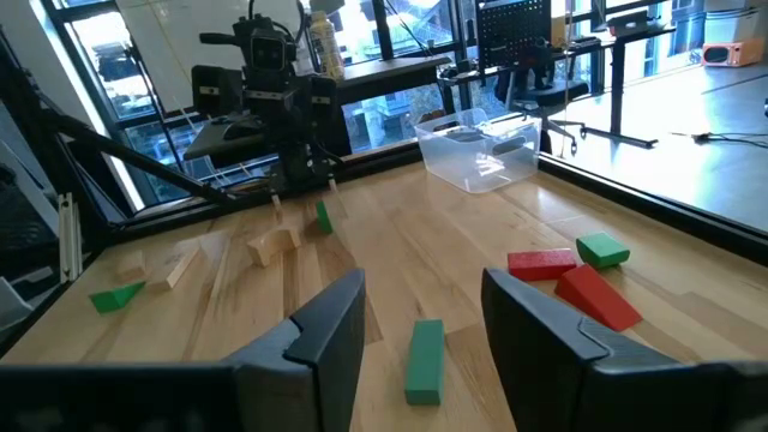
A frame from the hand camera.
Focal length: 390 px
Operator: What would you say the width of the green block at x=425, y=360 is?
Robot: 1.0 inches.
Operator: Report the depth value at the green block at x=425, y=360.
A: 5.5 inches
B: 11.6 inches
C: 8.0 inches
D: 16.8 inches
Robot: B: 11.6 inches
